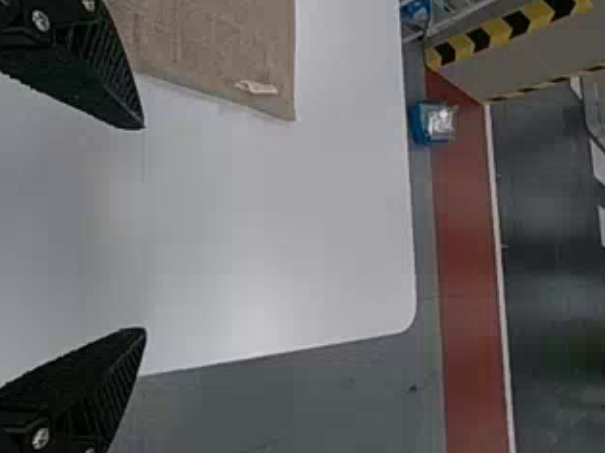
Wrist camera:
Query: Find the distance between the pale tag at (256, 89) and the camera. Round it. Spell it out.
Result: thirty-seven centimetres
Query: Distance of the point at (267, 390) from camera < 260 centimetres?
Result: yes
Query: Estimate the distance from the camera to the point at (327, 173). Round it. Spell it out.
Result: forty-three centimetres
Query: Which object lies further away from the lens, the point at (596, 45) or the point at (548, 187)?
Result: the point at (548, 187)
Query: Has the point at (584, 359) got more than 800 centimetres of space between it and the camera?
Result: no
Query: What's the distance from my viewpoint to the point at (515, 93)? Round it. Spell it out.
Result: two hundred seventy-one centimetres
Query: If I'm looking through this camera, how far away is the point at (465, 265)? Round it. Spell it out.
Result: two hundred forty-five centimetres
